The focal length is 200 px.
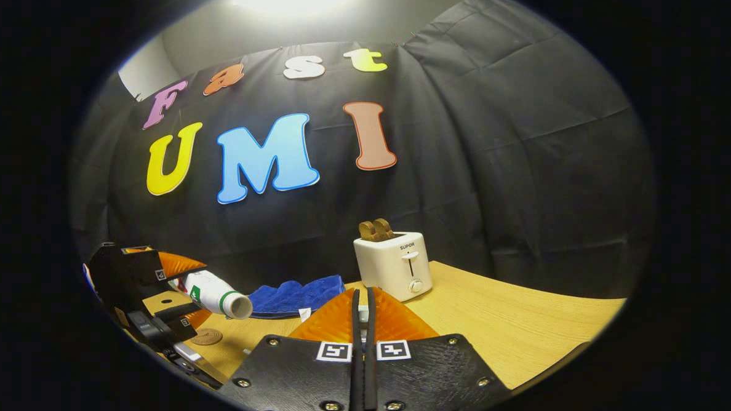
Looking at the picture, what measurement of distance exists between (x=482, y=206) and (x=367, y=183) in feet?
1.137

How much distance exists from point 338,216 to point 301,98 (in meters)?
0.505

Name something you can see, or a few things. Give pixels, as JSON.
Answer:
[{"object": "coaster", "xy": [207, 337]}]

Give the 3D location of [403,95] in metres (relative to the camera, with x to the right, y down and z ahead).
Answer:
(0.165, -0.514, 0.689)

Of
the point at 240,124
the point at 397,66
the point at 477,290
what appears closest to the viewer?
the point at 477,290

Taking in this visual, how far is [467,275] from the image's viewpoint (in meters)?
0.368

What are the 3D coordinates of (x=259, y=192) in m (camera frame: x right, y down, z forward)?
(-0.300, -0.042, 0.503)

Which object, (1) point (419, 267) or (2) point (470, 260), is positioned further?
(2) point (470, 260)

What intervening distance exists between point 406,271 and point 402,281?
2.2 cm

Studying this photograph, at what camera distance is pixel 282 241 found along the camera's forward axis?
50.7 centimetres

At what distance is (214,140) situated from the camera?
486 mm

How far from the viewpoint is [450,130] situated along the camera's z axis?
551mm

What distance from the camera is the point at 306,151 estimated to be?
557mm

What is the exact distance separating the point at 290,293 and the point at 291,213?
24.7 centimetres

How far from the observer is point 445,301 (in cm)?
29.0

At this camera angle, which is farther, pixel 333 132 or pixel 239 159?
pixel 333 132

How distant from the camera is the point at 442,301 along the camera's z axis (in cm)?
29.3

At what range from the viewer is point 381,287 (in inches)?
13.61
